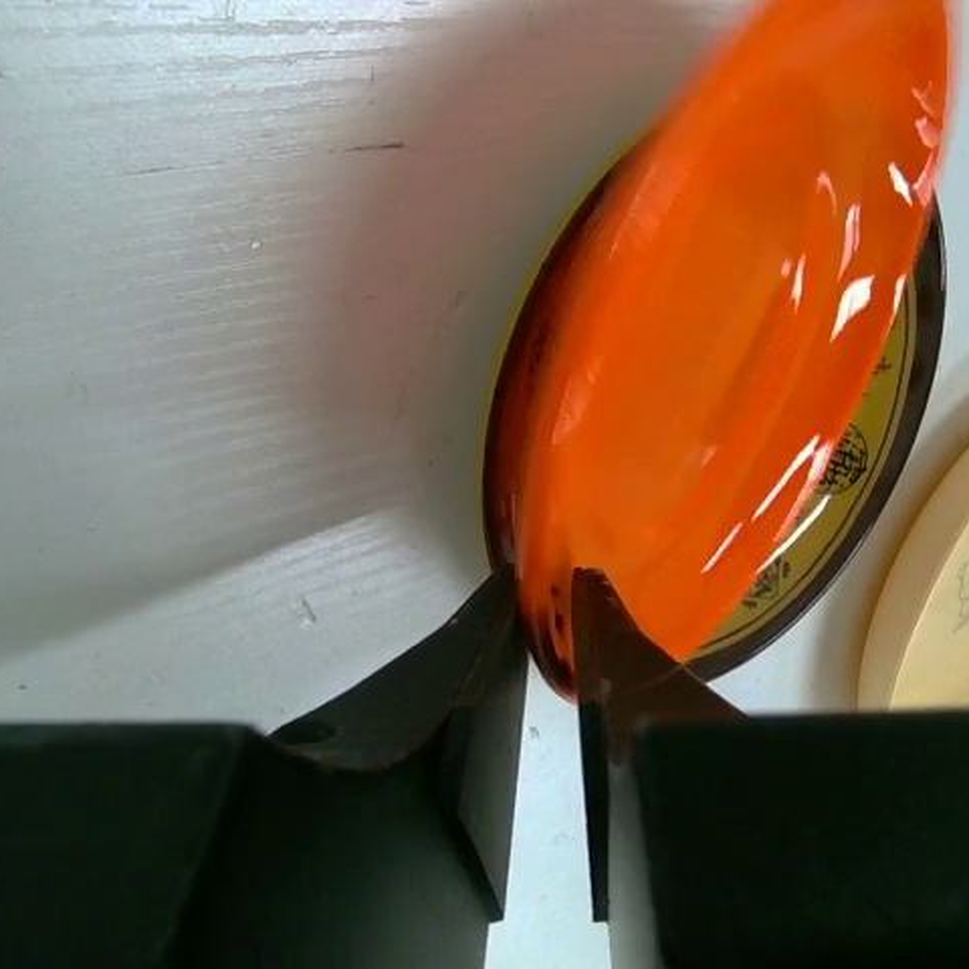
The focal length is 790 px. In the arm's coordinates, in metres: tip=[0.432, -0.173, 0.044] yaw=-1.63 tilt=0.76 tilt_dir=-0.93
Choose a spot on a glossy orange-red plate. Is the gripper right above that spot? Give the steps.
Glossy orange-red plate: at (733, 344)
Going straight down, the gripper lands at: (546, 581)
Error right in the image ≈ 0.062 m
Error up in the image ≈ 0.033 m
Image right, in the arm's axes = (cos(yaw), sin(yaw)) = (cos(-1.63), sin(-1.63)) = (-0.059, -0.998)
Image up, in the arm's axes = (-sin(yaw), cos(yaw)) = (0.998, -0.059)
Move = error right * image right + error up * image up = 0.062 * (-0.059, -0.998) + 0.033 * (0.998, -0.059) = (0.029, -0.064) m
Goal = tip + move = (0.432, -0.173) + (0.029, -0.064) = (0.461, -0.237) m
Length of the move = sqrt(0.029^2 + (-0.064)^2) = 0.070 m
Lined up (within 0.02 m)? 0.070 >= 0.02, so no
